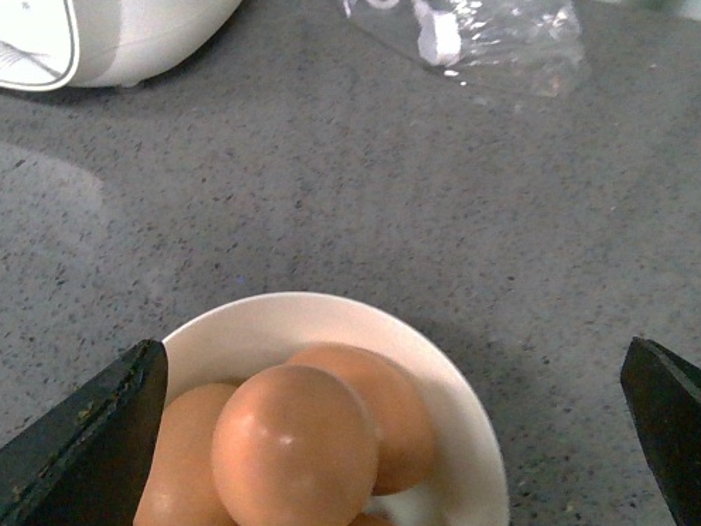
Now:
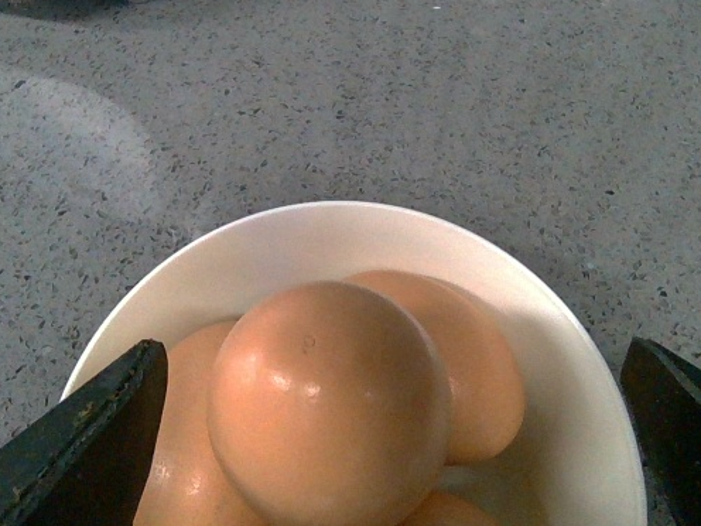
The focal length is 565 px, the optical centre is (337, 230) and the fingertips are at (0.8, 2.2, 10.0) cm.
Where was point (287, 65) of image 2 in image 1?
[255, 158]
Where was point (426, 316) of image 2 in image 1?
[362, 384]
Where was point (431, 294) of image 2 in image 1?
[367, 365]
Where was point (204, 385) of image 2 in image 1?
[199, 434]
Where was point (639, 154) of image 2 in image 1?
[535, 247]
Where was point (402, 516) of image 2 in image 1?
out of view
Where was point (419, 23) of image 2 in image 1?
[366, 125]
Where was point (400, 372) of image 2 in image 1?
[343, 429]
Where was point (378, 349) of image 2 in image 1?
[329, 414]
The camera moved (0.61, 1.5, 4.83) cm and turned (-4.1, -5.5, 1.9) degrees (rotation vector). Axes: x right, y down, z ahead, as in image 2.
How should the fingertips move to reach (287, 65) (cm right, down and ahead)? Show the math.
Match in image 1: (255, 158)
Lens distortion: small
Without the rotation = (255, 158) rotated by (4.1, 5.5, -1.9) degrees = (306, 119)
Parallax in y = 119 - 65 = 54 px
Pixels from centre = 119 - 230 = -111 px
Depth = (focal length * move down - pixels from centre * move ahead) / parallax = (565 * 1.5 - (-111) * 4.83) / 54 = (847.5 - (-536.13)) / 54 = 1383.63 / 54 = 25.6 cm
Right of the camera = (x - centre x) * depth / focal length = (287 - 337) * 25.6 / 565 = -2.3 cm
Down from the camera = (y - centre y) * depth / focal length = (65 - 230) * 25.6 / 565 = -7.5 cm
Offset = (right, down, depth) - fingertips = (-2.3, -7.5, 25.6) - (0.8, 2.2, 10.0) = (-3.1, -9.7, 15.6) cm
Between the fingers? no
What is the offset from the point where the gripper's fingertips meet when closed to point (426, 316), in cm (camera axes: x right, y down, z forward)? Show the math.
Match in image 1: (362, 384)
Lens distortion: small
Without the rotation = (362, 384) rotated by (4.1, 5.5, -1.9) degrees = (420, 341)
Parallax in y = 341 - 316 = 25 px
Pixels from centre = 341 - 230 = 111 px
Depth = (focal length * move down - pixels from centre * move ahead) / parallax = (565 * 1.5 - 111 * 4.83) / 25 = (847.5 - 536.13) / 25 = 311.37 / 25 = 12.5 cm
Right of the camera = (x - centre x) * depth / focal length = (426 - 337) * 12.5 / 565 = 2.0 cm
Down from the camera = (y - centre y) * depth / focal length = (316 - 230) * 12.5 / 565 = 1.9 cm
Offset = (right, down, depth) - fingertips = (2.0, 1.9, 12.5) - (0.8, 2.2, 10.0) = (1.2, -0.3, 2.5) cm
Between the fingers? no
